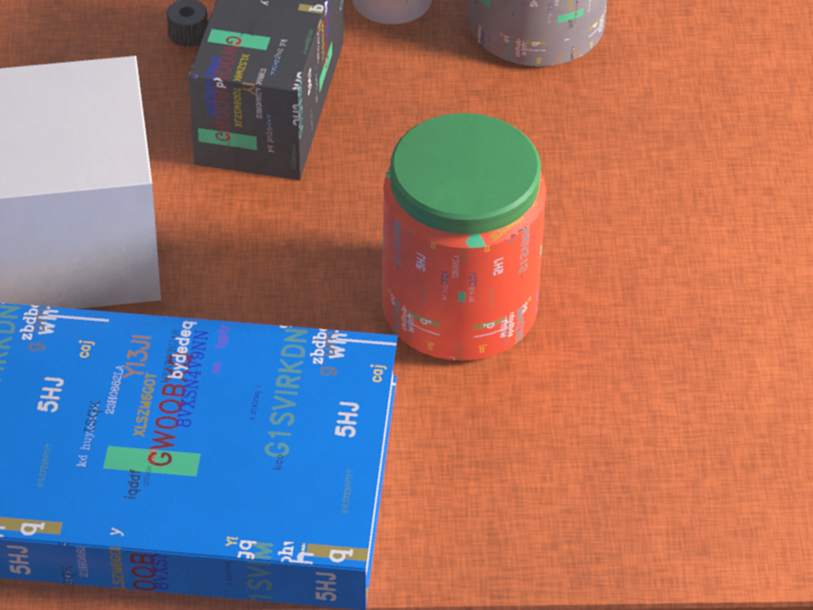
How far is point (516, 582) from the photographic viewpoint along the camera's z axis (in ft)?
4.839

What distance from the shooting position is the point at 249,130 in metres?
1.648

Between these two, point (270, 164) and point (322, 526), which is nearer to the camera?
point (322, 526)

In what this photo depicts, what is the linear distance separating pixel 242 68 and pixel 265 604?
13.30 inches

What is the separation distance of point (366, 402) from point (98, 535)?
165 mm

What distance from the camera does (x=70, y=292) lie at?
1589 millimetres

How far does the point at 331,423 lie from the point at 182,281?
16.4cm

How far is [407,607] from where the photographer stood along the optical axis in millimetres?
1463

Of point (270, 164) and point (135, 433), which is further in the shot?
point (270, 164)

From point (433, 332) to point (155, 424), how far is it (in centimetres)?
16.8

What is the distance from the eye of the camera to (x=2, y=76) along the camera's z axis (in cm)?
158.9

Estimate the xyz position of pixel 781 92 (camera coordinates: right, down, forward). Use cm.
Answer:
(23.1, -13.1, 172.8)

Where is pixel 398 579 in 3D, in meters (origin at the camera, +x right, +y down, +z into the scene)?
(-0.004, 0.144, 1.475)

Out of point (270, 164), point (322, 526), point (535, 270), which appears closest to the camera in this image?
point (322, 526)

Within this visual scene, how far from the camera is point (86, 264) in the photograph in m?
1.574

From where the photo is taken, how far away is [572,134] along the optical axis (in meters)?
1.701

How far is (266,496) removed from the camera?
1467mm
